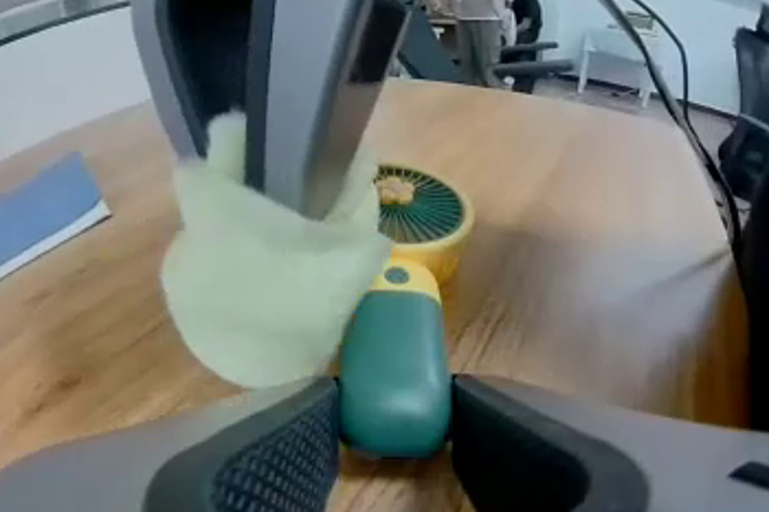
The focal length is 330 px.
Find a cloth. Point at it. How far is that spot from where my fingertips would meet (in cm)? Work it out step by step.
Where the fingertips would meet: at (412, 372), depth ≈ 11.0 cm
Cloth: at (262, 286), depth ≈ 8.4 cm
Forward = object depth − fingertip depth = 8.4 − 11.0 = -2.6 cm
Right of the fingertips ≈ -4.1 cm
Down from the fingertips ≈ -3.6 cm
Distance = √(forward² + right² + down²) = √((-2.6)² + (-4.1)² + (-3.6)²) = 6.0 cm
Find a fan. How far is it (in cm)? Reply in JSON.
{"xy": [427, 216], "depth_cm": 13.7}
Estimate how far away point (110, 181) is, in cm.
29.7
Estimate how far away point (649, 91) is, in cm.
324.9
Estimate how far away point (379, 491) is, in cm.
9.2
